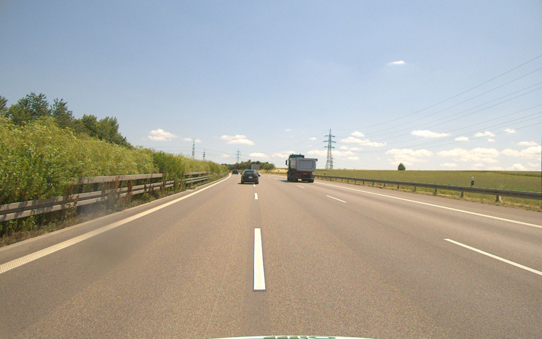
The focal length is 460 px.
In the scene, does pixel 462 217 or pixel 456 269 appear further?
pixel 462 217

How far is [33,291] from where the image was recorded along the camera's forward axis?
5797 millimetres

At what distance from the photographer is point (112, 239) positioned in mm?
10201

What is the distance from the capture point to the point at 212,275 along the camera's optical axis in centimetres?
681

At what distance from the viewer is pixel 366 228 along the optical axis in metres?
12.5

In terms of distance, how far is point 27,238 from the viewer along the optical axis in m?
9.11

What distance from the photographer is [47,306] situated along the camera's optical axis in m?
5.20

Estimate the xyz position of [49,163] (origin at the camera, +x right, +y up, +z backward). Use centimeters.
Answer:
(-502, 6, -1013)

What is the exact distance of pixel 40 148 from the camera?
11.5 metres

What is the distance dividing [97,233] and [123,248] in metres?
2.33

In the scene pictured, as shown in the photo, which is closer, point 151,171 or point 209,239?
point 209,239

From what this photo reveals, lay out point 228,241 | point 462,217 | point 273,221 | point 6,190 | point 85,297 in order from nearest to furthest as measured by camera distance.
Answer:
point 85,297 < point 6,190 < point 228,241 < point 273,221 < point 462,217

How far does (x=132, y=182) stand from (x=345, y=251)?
12.4 meters

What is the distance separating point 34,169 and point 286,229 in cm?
604

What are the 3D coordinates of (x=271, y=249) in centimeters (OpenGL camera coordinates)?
(-8, -155, -897)

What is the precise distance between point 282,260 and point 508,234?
6.99 m

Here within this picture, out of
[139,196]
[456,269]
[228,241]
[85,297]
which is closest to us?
[85,297]

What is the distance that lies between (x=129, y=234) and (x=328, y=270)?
229 inches

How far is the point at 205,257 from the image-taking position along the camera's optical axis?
8137mm

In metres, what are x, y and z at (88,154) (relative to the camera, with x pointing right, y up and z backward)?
(-4.85, 0.31, -11.81)

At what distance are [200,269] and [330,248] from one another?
2.97 meters

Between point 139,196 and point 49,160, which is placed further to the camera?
point 139,196

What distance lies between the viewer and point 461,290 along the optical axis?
602 centimetres
